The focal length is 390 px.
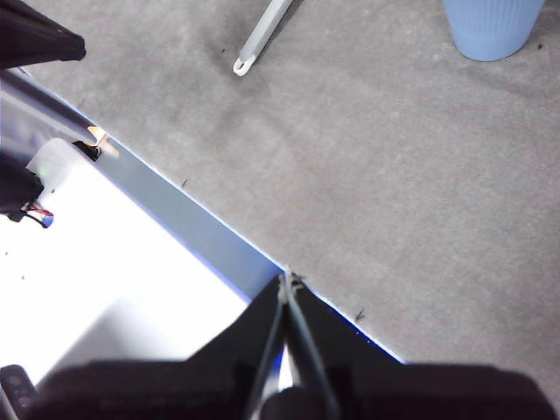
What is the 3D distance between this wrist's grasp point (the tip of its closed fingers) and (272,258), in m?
0.207

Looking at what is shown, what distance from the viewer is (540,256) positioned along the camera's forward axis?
0.262m

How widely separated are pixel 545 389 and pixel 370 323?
0.368ft

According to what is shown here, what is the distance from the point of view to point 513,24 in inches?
10.41

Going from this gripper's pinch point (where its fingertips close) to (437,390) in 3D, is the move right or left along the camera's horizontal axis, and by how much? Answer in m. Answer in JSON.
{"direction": "right", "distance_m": 0.021}

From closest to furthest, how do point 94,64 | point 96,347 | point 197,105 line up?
point 96,347 → point 197,105 → point 94,64

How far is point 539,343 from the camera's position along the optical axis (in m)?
0.249

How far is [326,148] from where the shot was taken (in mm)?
350

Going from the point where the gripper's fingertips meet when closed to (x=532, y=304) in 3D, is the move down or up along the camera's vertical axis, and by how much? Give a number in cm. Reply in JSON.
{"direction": "down", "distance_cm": 3.6}

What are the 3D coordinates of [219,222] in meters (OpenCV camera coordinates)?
(-0.065, 0.013, 0.375)

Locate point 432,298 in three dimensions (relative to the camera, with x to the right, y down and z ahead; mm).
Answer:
(103, 64, 280)

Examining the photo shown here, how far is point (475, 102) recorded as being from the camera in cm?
31.0

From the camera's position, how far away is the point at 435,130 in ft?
1.037

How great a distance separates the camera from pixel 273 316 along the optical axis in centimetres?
10.0

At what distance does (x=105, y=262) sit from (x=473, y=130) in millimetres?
368

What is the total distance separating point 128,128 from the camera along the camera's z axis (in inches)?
18.07

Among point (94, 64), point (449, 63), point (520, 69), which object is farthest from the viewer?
point (94, 64)

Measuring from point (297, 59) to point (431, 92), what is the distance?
138 millimetres

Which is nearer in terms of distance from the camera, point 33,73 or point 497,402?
point 497,402

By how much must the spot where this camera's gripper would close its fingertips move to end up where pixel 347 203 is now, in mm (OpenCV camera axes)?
(51, -30, 194)

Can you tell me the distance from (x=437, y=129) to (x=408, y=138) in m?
0.023

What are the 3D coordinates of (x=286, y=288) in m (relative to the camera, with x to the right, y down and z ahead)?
(0.000, 0.024, 0.117)

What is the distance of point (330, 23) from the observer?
1.278 feet

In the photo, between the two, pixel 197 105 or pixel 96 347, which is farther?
pixel 197 105

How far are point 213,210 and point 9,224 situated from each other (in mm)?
299

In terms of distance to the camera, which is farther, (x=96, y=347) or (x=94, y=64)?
(x=94, y=64)

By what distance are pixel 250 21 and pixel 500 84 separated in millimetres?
264
